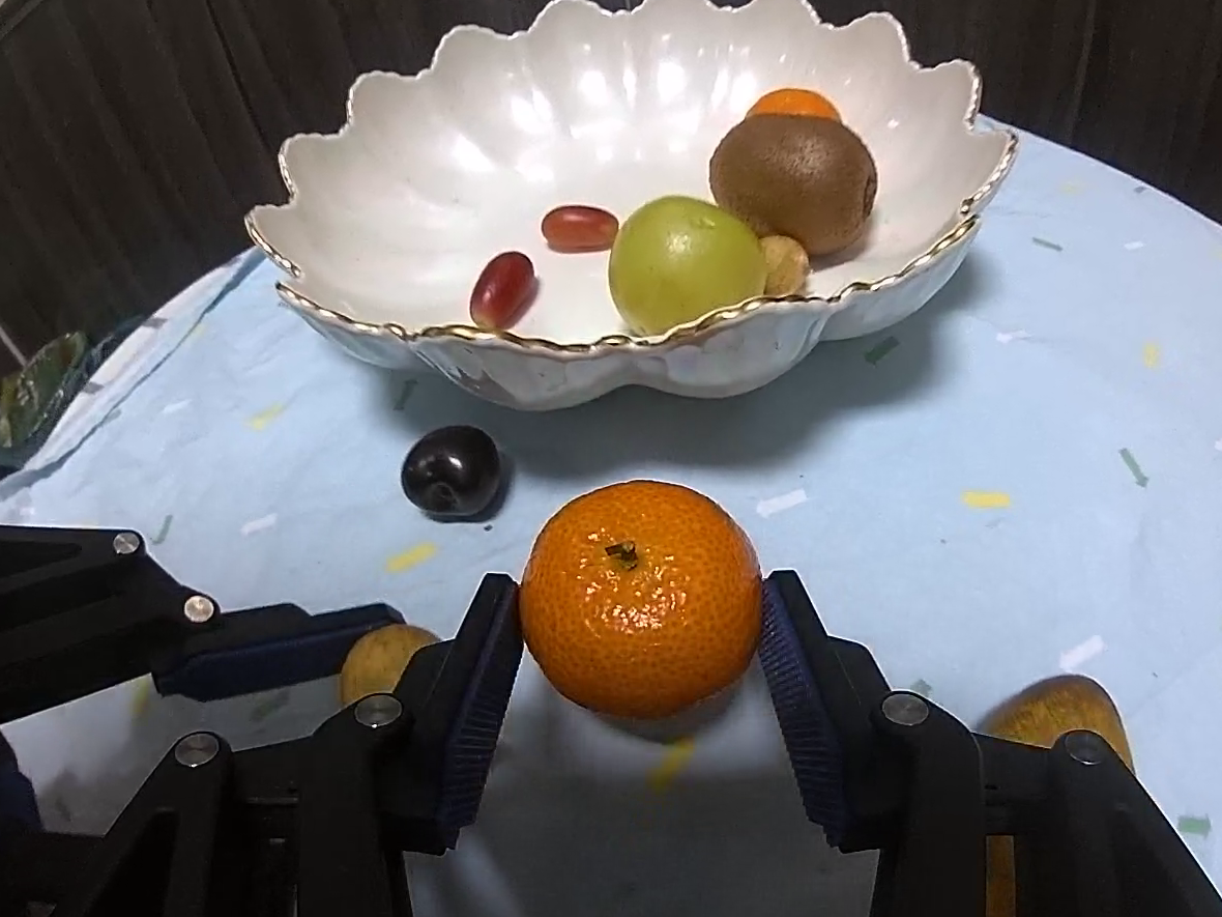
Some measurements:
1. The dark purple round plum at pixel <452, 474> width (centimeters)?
It measures about 3.2 centimeters.
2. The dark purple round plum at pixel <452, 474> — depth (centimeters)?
It's 17.3 centimeters away.
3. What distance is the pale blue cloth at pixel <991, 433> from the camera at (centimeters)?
The pale blue cloth at pixel <991, 433> sits about 17.9 centimeters away.
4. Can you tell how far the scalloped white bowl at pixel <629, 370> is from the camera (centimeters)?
The depth is 15.1 centimeters.
